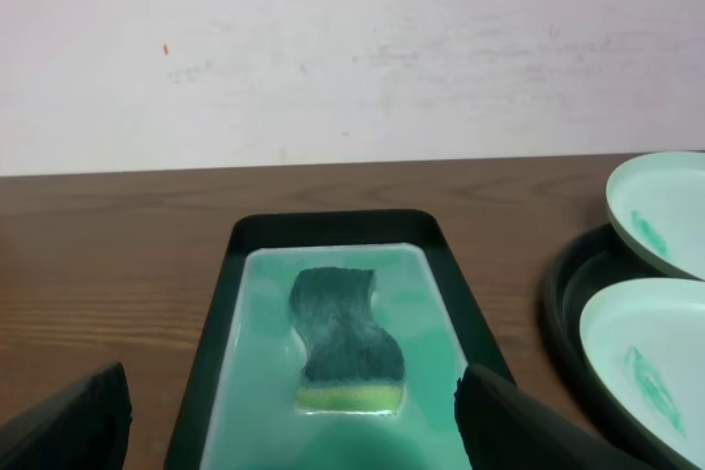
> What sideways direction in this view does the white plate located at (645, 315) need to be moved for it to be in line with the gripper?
left
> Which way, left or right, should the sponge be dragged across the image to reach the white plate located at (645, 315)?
right
